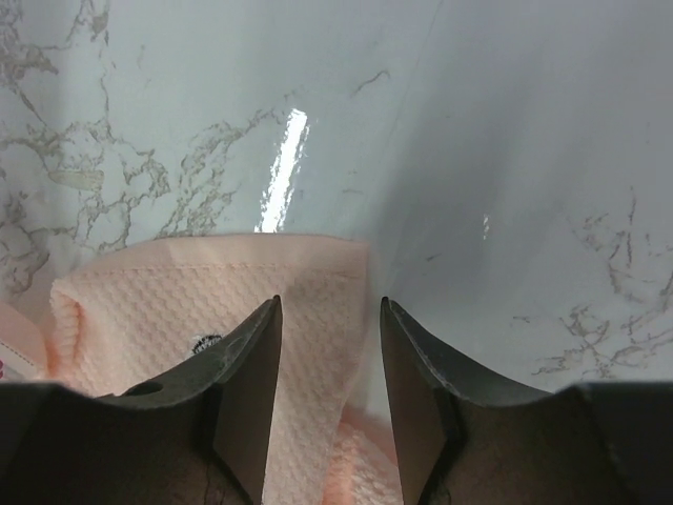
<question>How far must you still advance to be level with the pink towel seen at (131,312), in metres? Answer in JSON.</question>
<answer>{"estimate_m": 0.007}</answer>
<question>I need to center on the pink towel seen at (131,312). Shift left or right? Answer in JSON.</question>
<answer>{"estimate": "left"}</answer>
